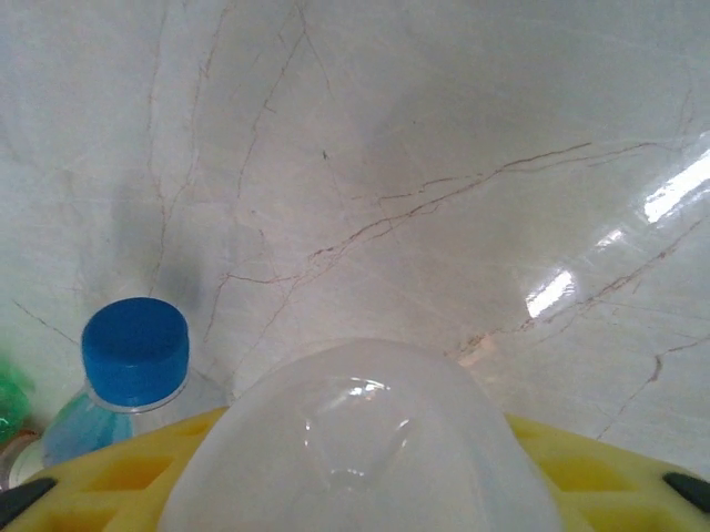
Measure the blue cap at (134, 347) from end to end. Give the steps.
True size ≈ 3.3 cm
Endpoints: (134, 298), (134, 406)
Size in pixels = 406 − 298 = 108 px
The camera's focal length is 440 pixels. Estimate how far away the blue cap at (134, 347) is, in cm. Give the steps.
Depth = focal length × true size / size in pixels = 440 × 3.3 / 108 = 13.4 cm
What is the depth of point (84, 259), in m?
0.168
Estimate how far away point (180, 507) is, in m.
0.060
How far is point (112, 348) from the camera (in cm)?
12.6
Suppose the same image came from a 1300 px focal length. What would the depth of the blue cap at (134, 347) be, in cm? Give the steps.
Depth = focal length × true size / size in pixels = 1300 × 3.3 / 108 = 39.7 cm
